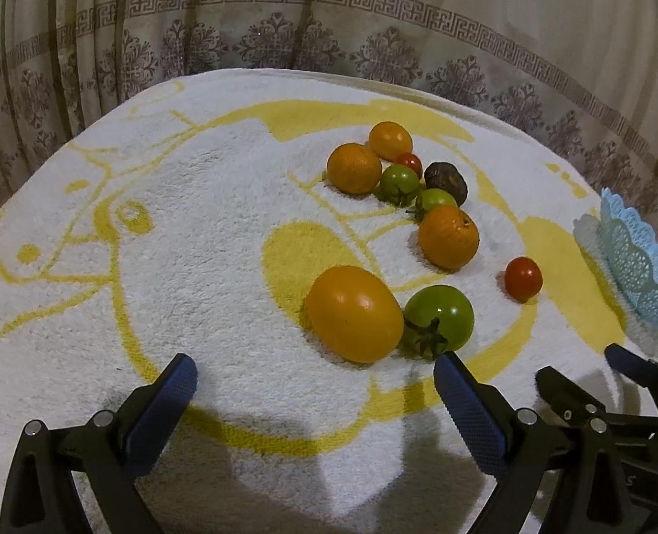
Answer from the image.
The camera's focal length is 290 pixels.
Prompt: Estimate how far point 266,83 lies from point 196,341 in the physical scene. In cm, please.
Response: 35.8

Prompt: Does point 84,371 lie farther from the camera than point 266,83? Yes or no?
Response: No.

Prompt: Roughly how far is point 176,144 from point 155,399 in the actual scene (cm)?
Response: 21.4

Prompt: Say the depth of point 155,399. In cm, please.
Response: 7.2

Prompt: Okay, point 176,144 versus point 387,478: which one's closer to the camera?
Response: point 387,478

